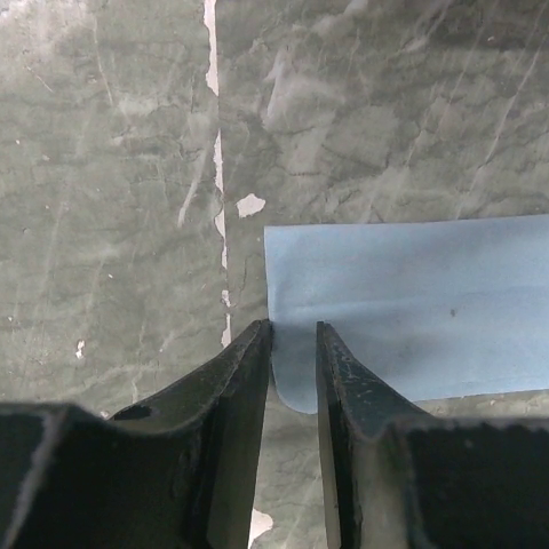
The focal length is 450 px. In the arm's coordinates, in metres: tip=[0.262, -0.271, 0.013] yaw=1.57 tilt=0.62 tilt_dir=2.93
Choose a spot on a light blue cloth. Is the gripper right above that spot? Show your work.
Light blue cloth: at (510, 303)
Spot straight below the gripper: (311, 328)
Gap right in the image ≈ 0.071 m
Gap up in the image ≈ 0.006 m
Image right, in the arm's axes = (cos(yaw), sin(yaw)) = (cos(1.57), sin(1.57)) = (0.001, 1.000)
Image up, in the arm's axes = (-sin(yaw), cos(yaw)) = (-1.000, 0.001)
Move = gap right · image right + gap up · image up = 0.071 · (0.001, 1.000) + 0.006 · (-1.000, 0.001) = (-0.006, 0.071) m
Target = tip + move = (0.262, -0.271) + (-0.006, 0.071) = (0.256, -0.200) m
Distance to move = √((-0.006)² + 0.071²) = 0.071 m
Lined up (within 0.02 m)? 0.071 ≥ 0.02, so no
